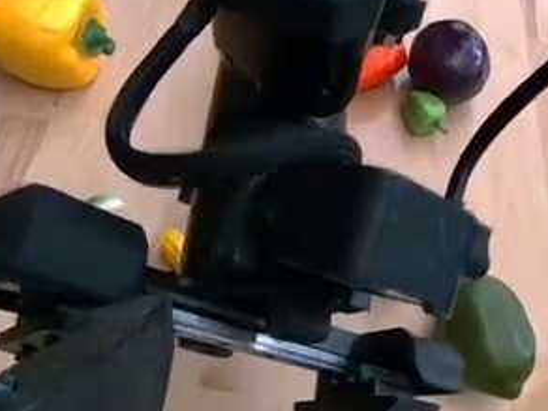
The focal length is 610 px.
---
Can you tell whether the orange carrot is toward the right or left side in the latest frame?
Right.

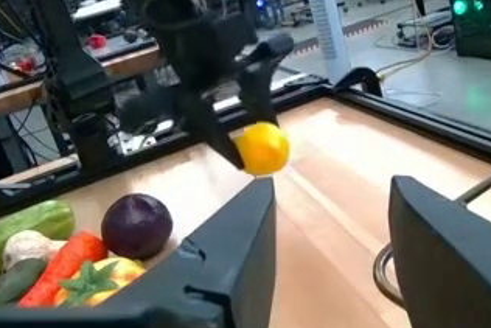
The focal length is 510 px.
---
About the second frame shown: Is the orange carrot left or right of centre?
Left.

